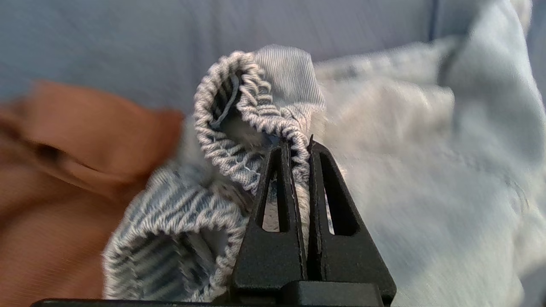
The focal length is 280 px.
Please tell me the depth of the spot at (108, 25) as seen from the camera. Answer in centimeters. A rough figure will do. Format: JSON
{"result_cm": 16}

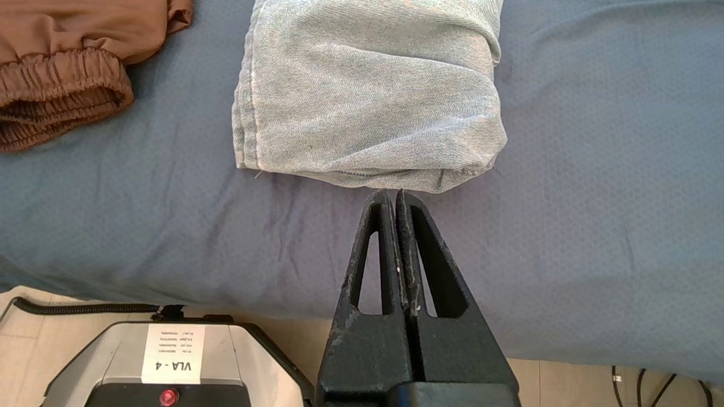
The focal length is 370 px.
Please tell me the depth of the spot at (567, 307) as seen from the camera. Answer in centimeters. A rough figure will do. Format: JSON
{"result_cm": 35}

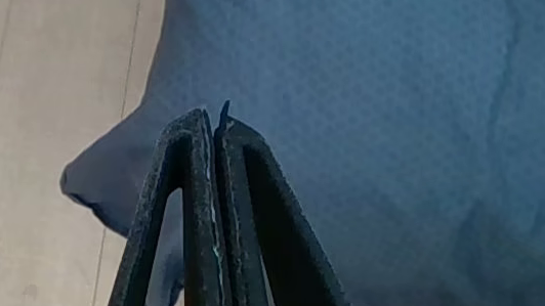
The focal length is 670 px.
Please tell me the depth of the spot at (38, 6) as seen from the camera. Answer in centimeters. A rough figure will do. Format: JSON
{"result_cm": 106}

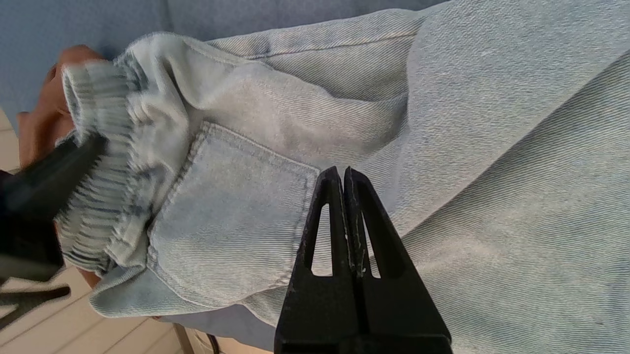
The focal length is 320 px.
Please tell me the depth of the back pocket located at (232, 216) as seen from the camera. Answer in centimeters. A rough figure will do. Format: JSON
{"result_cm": 24}

